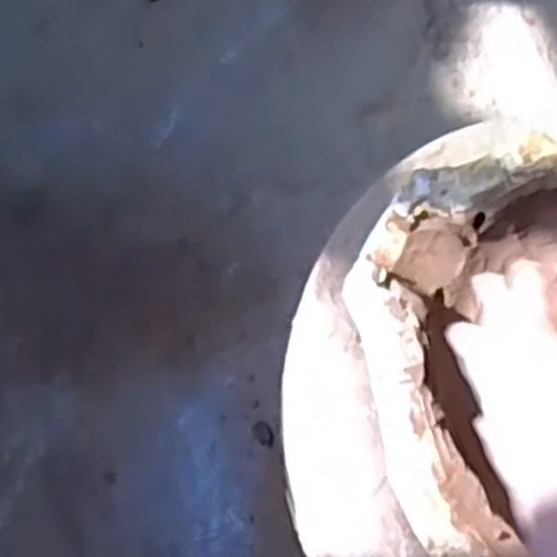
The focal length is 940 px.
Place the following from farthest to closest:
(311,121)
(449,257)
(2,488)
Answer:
(311,121), (2,488), (449,257)

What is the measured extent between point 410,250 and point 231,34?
21.58 inches

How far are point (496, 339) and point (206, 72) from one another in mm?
640

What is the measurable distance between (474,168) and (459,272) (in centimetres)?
5.8

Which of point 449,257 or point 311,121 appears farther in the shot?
point 311,121

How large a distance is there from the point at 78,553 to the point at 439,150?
430 millimetres

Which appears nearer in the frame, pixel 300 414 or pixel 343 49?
pixel 300 414

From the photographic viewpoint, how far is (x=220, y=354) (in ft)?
2.798

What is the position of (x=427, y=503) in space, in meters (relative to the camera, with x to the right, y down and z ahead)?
(0.069, 0.105, 0.455)

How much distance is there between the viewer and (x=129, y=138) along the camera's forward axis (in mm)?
942

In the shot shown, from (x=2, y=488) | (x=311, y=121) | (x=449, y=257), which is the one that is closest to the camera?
(x=449, y=257)

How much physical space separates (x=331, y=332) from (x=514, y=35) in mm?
592

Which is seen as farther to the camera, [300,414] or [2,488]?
[2,488]

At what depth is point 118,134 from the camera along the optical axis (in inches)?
37.12

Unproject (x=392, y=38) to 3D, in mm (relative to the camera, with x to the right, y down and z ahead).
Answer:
(122, -257, 996)

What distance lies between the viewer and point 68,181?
913 millimetres

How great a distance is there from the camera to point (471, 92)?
979mm

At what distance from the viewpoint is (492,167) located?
20.56 inches

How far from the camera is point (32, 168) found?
0.914m

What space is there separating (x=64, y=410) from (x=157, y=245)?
0.579 ft

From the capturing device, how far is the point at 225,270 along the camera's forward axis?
2.896 feet

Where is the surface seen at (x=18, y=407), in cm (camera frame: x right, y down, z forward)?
(-22.4, 11.1, 81.1)

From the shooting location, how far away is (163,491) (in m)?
0.795
